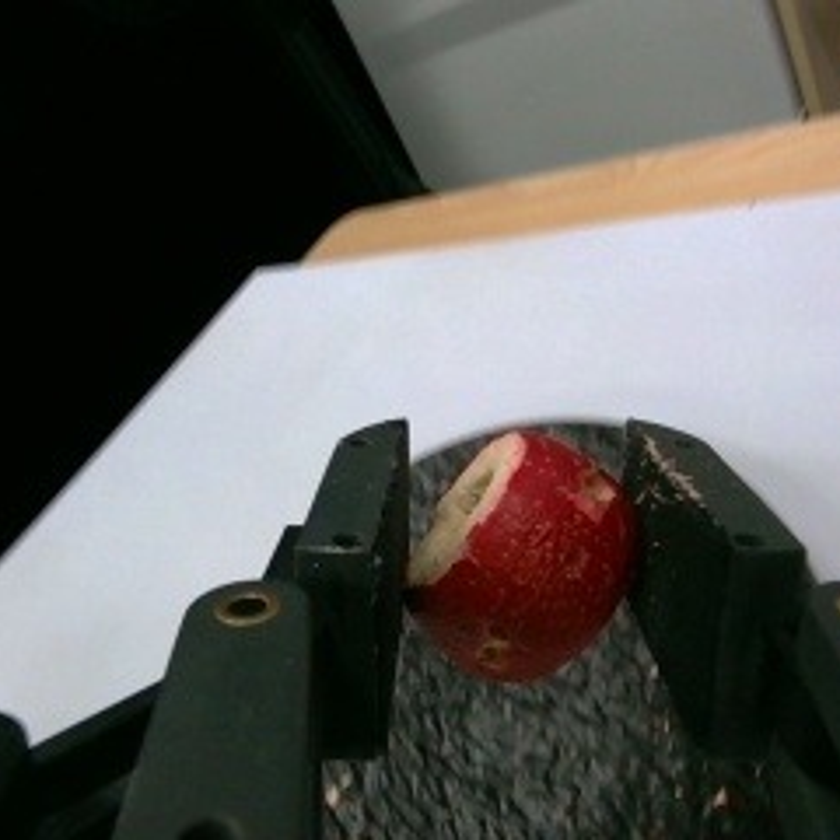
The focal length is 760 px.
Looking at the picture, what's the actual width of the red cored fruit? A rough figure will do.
1 inch
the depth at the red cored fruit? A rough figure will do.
3 inches
